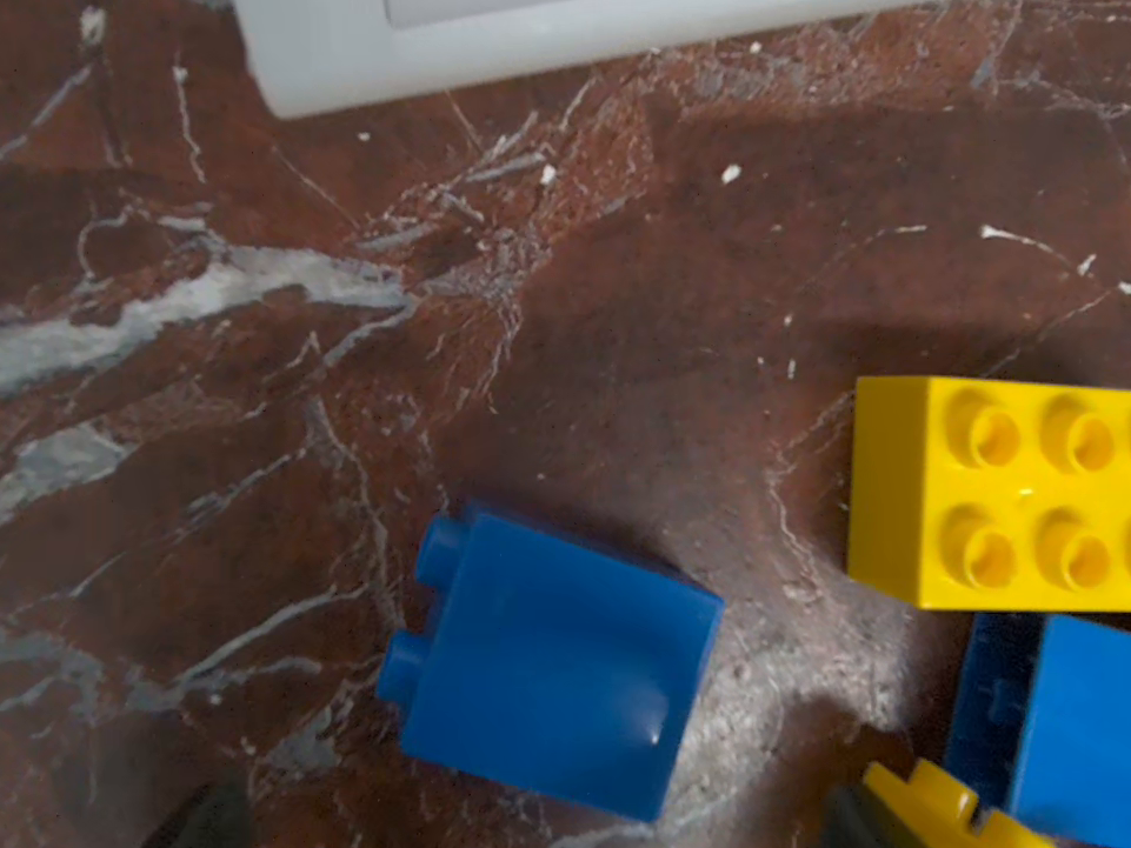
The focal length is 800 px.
[request] Scanning this image left to right, as in English, would you reach the yellow cube at (1019,491) after or before the centre?
[reply] After.
[request] In pixel coordinates with the origin at the top-left and y increasing downward, which has the smaller y value: the blue brick at (549,678) or the yellow cube at (1019,491)?
[reply] The yellow cube.
[request] Rotate the picture so its right edge becomes the top. Is the blue brick at (549,678) now below or above the yellow cube at (1019,491)?
[reply] Below.
[request] If a banner gradually covered the image from the top down, which of the blue brick at (549,678) or the yellow cube at (1019,491) would be hidden first?
[reply] The yellow cube.
